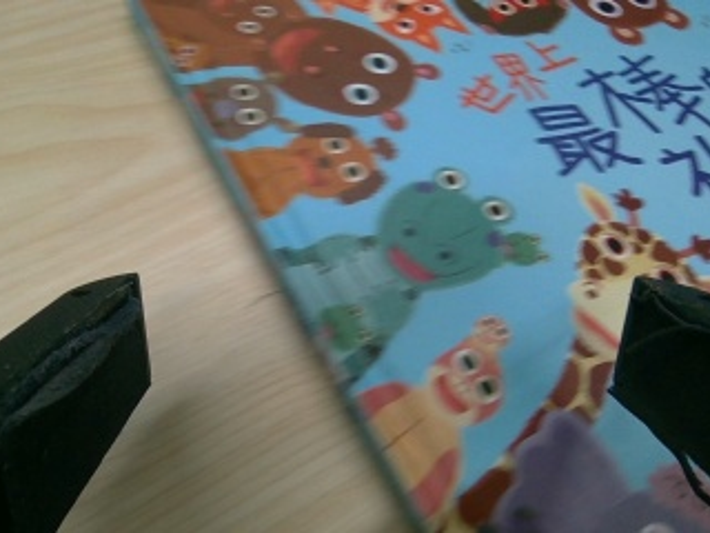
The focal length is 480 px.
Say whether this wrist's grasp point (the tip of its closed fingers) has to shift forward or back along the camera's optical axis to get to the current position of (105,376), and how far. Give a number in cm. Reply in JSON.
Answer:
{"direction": "back", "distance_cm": 4.2}

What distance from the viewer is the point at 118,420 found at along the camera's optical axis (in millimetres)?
76

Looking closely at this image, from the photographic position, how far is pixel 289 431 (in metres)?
0.105

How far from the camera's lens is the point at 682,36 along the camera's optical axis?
182 mm

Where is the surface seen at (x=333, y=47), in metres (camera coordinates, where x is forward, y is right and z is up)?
(0.154, -0.007, 0.070)

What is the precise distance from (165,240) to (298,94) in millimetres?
58

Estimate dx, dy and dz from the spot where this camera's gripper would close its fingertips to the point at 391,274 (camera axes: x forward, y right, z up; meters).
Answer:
(0.002, 0.003, 0.006)

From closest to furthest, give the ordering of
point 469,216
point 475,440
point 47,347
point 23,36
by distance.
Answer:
point 47,347 → point 475,440 → point 469,216 → point 23,36

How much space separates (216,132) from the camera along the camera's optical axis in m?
0.130

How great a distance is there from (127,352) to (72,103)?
0.100 meters

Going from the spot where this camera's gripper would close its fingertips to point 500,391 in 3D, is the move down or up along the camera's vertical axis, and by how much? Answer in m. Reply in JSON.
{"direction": "down", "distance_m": 0.020}

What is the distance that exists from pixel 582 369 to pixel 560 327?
0.011 metres

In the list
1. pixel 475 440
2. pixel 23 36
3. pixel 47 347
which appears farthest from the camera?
pixel 23 36

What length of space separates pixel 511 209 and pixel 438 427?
0.062 m

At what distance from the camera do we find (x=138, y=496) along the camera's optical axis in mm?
94

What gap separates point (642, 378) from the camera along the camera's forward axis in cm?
8.0

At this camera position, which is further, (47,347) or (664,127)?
(664,127)

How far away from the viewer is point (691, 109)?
161 mm

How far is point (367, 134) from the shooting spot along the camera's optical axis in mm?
137

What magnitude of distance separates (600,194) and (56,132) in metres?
0.156

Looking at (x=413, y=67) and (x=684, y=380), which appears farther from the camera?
(x=413, y=67)

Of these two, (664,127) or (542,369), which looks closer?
(542,369)

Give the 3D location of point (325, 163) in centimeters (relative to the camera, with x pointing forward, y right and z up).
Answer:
(13.0, -0.8, 2.8)

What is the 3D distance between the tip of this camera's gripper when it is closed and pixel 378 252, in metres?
0.012

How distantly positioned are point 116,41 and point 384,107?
93 mm

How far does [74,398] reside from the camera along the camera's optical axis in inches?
2.52

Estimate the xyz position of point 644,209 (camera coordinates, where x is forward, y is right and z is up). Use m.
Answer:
(0.137, 0.081, 0.016)
